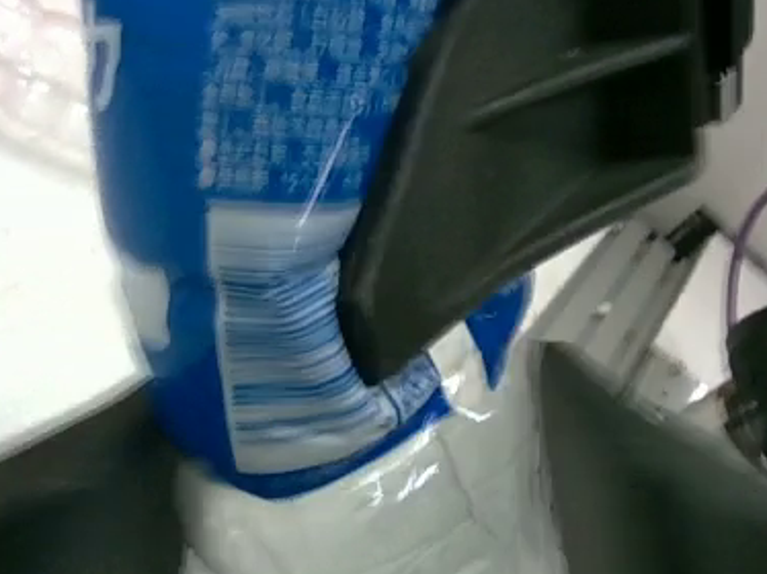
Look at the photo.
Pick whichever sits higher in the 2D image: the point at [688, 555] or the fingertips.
the fingertips
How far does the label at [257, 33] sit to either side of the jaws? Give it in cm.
left 1.2 cm
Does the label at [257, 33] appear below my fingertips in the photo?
no
